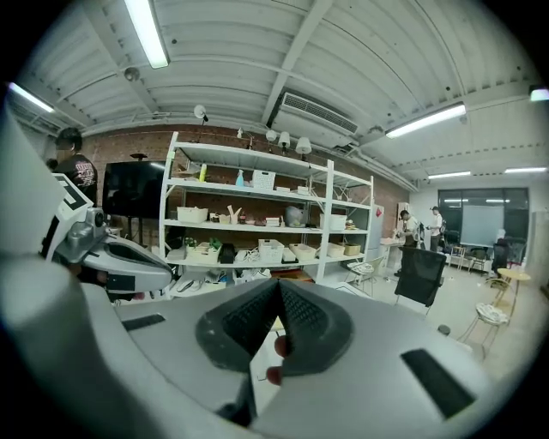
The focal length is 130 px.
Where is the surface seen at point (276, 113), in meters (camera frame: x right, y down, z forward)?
(-0.017, -1.648, 1.757)

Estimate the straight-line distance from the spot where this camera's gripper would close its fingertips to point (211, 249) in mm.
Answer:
1357

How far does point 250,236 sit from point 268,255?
0.687m

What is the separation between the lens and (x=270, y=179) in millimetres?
1489

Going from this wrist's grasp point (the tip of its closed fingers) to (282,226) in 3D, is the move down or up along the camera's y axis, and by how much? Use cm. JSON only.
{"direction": "down", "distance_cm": 8.1}

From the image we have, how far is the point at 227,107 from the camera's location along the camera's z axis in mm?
1743

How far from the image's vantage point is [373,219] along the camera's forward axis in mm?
2081

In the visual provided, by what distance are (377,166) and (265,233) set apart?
117.03 inches

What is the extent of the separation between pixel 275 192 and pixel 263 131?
1267 millimetres

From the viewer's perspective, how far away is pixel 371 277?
2.265 metres

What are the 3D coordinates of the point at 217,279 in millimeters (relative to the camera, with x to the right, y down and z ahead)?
(-713, 758, 1358)

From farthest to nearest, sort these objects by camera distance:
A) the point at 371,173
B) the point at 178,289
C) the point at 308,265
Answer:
the point at 371,173 > the point at 308,265 > the point at 178,289

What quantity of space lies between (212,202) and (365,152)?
3.538 metres

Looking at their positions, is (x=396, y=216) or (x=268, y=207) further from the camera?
(x=396, y=216)

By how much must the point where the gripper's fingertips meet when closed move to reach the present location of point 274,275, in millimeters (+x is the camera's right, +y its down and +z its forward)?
(-34, 854, 1750)

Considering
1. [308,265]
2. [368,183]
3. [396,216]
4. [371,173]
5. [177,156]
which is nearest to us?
[177,156]

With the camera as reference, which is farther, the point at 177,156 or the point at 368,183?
the point at 368,183

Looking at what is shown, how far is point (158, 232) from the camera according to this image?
1.622m

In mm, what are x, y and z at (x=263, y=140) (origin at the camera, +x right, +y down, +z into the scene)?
(-241, -1320, 2050)

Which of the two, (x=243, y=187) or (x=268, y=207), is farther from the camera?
(x=268, y=207)

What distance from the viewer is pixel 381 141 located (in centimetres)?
203.7

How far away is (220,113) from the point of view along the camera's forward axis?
1883 mm

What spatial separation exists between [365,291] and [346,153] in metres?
2.731

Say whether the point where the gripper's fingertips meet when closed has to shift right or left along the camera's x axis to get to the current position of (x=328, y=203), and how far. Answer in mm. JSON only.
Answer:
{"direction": "right", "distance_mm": 693}

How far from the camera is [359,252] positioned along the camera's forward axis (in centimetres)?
213.4

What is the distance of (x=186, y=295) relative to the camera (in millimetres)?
1196

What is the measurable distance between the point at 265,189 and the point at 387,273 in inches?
131.80
